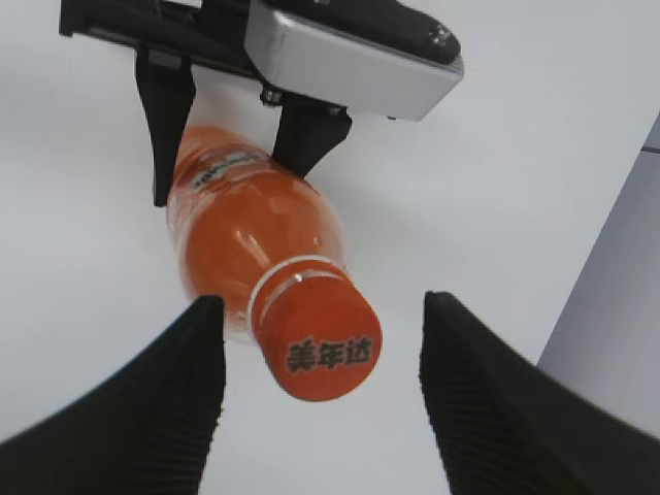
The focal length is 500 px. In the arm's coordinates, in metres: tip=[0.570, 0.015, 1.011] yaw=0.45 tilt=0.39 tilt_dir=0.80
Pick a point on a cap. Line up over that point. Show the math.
Cap: pixel (323, 340)
Going straight down, the gripper lands at: (327, 334)
Error right in the picture ≈ -0.001 m
Error up in the picture ≈ -0.002 m
Picture right, in the arm's axes = (cos(yaw), sin(yaw)) = (cos(0.45), sin(0.45)) = (0.900, 0.435)
Picture up, in the arm's axes = (-sin(yaw), cos(yaw)) = (-0.435, 0.900)
Move = error right × picture right + error up × picture up = -0.001 × (0.900, 0.435) + (-0.002) × (-0.435, 0.900) = (0.000, -0.002) m
New position = tip + move = (0.570, 0.015) + (0.000, -0.002) = (0.570, 0.013) m
Distance to move = √(0.000² + (-0.002)²) = 0.002 m
Already lined up (within 0.02 m)? 0.002 < 0.02, so yes
